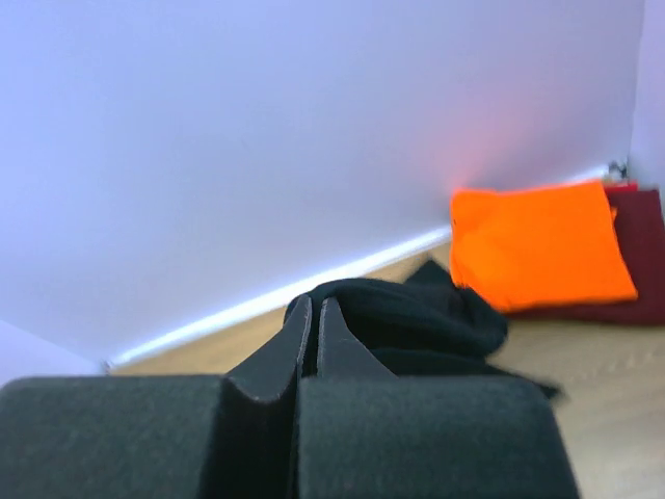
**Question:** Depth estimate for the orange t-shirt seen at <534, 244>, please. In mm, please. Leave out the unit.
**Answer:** 582

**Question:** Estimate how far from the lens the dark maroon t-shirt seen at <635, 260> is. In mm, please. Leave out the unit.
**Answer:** 526

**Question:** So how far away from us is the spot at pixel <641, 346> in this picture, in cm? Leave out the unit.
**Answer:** 51.6

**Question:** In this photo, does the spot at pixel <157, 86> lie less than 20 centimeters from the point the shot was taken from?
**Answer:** No

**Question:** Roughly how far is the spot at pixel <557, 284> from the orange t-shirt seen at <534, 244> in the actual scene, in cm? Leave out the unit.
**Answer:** 6.6

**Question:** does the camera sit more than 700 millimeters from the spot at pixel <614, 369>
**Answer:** No

